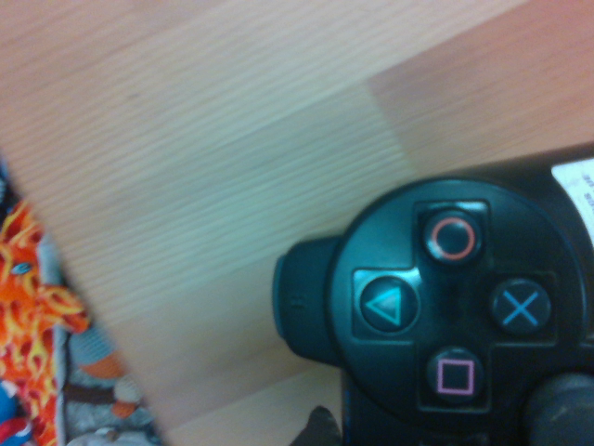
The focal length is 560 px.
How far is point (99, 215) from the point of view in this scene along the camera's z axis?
209 mm

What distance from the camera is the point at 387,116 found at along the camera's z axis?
8.07 inches

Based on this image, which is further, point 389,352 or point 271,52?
point 271,52

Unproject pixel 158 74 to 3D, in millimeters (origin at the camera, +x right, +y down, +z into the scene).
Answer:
(-51, -52, 206)

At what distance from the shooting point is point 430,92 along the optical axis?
0.671 feet

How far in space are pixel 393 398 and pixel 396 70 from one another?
0.412 ft

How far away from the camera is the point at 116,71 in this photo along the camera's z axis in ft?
0.678

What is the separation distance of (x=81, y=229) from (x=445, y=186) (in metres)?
0.145

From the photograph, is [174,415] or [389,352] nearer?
[389,352]

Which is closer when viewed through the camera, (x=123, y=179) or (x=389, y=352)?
(x=389, y=352)

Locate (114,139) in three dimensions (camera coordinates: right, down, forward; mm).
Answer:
(-67, -28, 207)

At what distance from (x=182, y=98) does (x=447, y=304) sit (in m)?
0.132

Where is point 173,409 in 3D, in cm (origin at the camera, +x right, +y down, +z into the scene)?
(-4.6, 7.1, 21.0)

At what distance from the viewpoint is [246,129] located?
20.6cm

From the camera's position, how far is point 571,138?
20.3 cm

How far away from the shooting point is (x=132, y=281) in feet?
0.686

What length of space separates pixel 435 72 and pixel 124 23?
0.114m

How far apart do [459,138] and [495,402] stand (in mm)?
114

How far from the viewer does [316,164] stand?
0.206m

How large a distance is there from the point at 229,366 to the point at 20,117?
119mm

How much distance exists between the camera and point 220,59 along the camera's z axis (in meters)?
0.206
